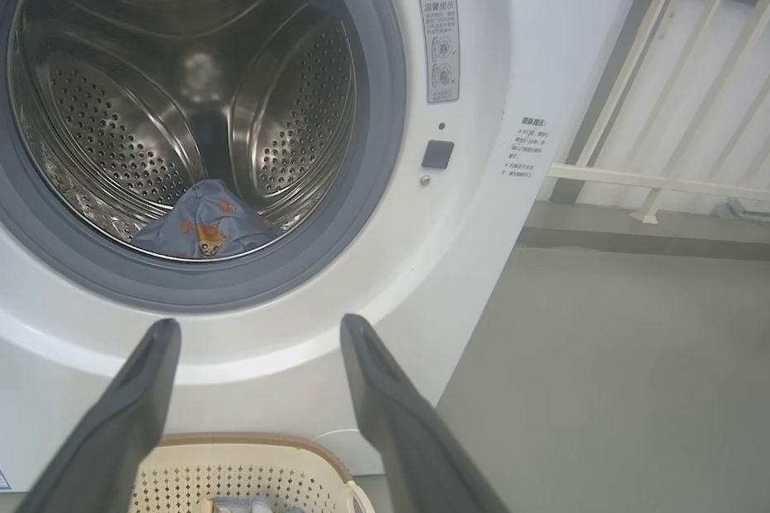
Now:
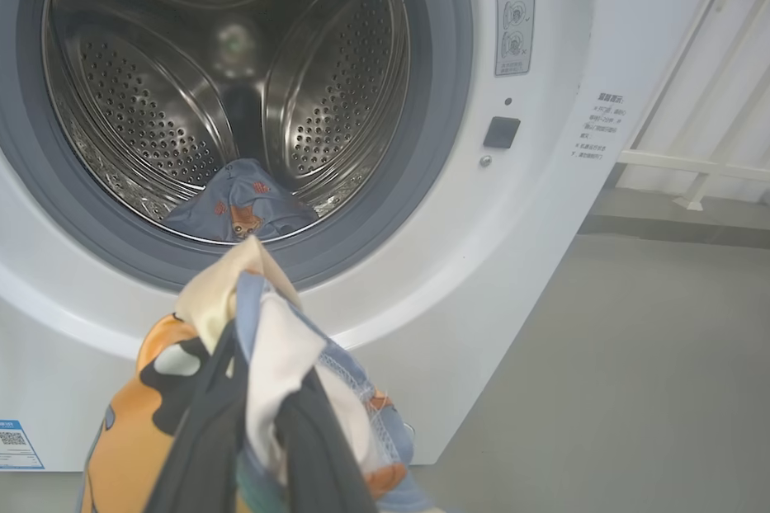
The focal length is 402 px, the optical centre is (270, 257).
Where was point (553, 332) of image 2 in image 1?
[516, 342]
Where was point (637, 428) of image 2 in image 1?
[596, 433]
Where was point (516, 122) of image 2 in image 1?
[450, 145]
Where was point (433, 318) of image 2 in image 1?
[387, 329]
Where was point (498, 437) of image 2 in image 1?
[463, 445]
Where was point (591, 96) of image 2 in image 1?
[515, 120]
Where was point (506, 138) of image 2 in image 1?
[442, 160]
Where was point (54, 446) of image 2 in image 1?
[19, 465]
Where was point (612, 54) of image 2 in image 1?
[531, 82]
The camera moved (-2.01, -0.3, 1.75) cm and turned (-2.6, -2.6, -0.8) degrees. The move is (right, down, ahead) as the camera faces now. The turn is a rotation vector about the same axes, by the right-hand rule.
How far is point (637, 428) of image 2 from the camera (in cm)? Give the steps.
In image 1: (596, 433)
Lens distortion: too large to triangulate
Estimated depth ≈ 59.5 cm
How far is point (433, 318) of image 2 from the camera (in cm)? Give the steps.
In image 1: (387, 329)
Lens distortion: small
With the camera's turn undone = (387, 329) rotated by (2.6, 2.6, 0.8) degrees = (405, 313)
Disparity in x = 405 − 433 = -28 px
Pixels from centre = 405 − 270 = 135 px
Depth = (focal length × move right − pixels from centre × move ahead) ÷ disparity = (402 × (-2.01) − 135 × 1.75) ÷ (-28) = (-808.02 − 236.25) ÷ (-28) = -1044.27 ÷ (-28) = 37.3 cm
